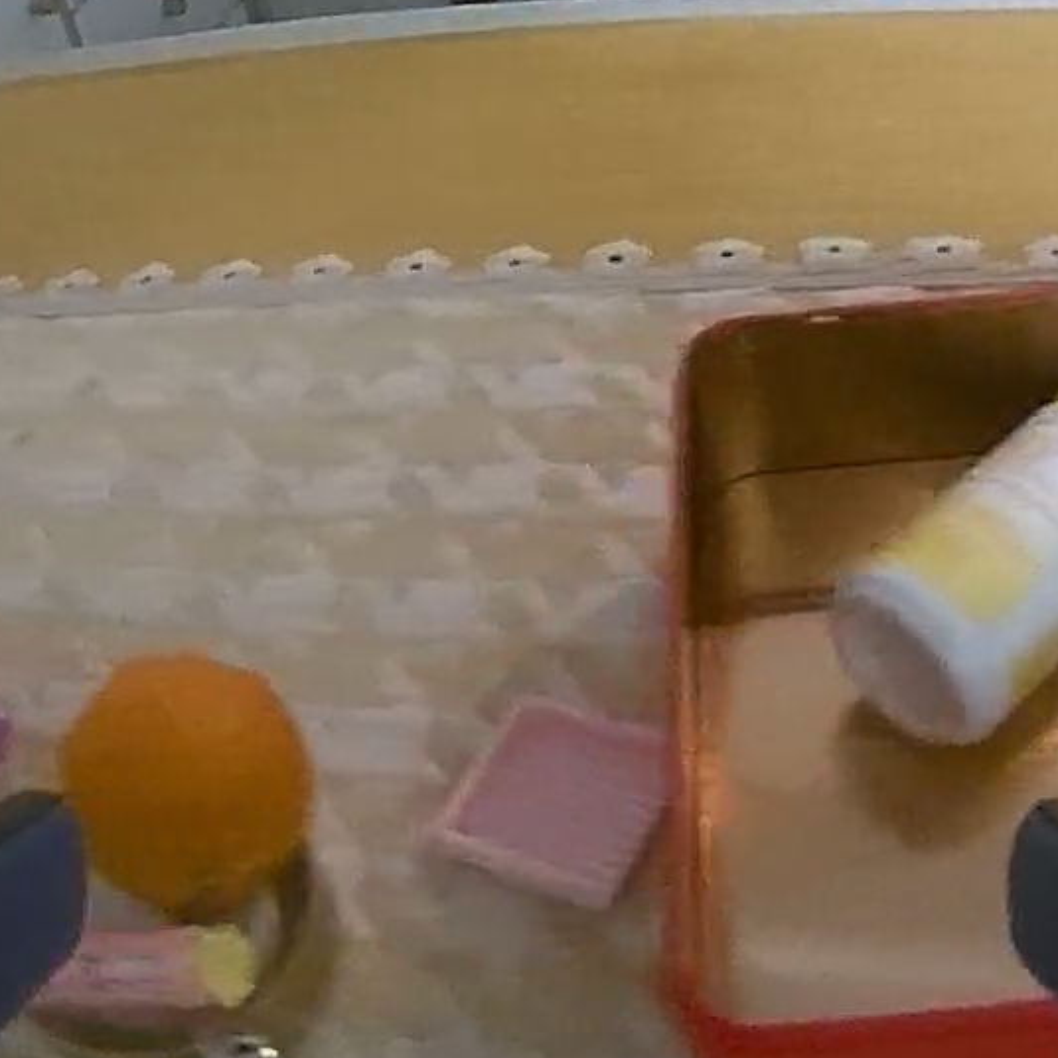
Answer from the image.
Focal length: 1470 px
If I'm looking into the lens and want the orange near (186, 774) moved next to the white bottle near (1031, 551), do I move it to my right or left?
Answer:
Left.
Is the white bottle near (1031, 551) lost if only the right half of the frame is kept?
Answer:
No.
